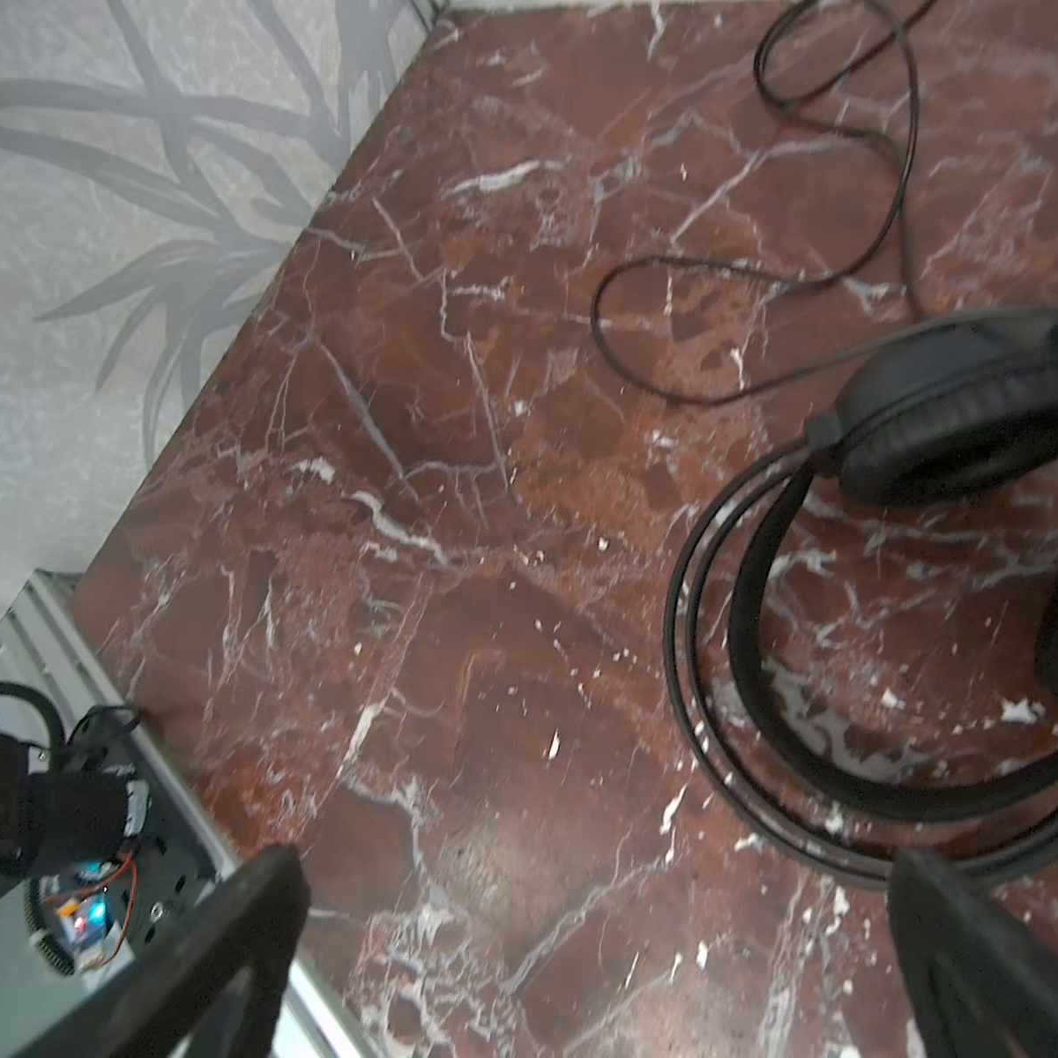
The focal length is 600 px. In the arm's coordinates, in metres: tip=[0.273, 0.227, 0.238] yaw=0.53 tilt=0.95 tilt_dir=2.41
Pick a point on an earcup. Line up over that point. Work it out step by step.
Earcup: at (989, 428)
Going straight down, the gripper lands at: (763, 838)
Error right in the image ≈ 0.109 m
Error up in the image ≈ 0.130 m
Image right, in the arm's axes = (cos(yaw), sin(yaw)) = (cos(0.53), sin(0.53)) = (0.863, 0.506)
Image up, in the arm's axes = (-sin(yaw), cos(yaw)) = (-0.506, 0.863)
Move = error right · image right + error up · image up = 0.109 · (0.863, 0.506) + 0.130 · (-0.506, 0.863) = (0.028, 0.167) m
Goal = tip + move = (0.273, 0.227) + (0.028, 0.167) = (0.301, 0.394) m
Distance to move = √(0.028² + 0.167²) = 0.169 m
Lined up to begin with (within 0.02 m)? 0.169 ≥ 0.02, so no
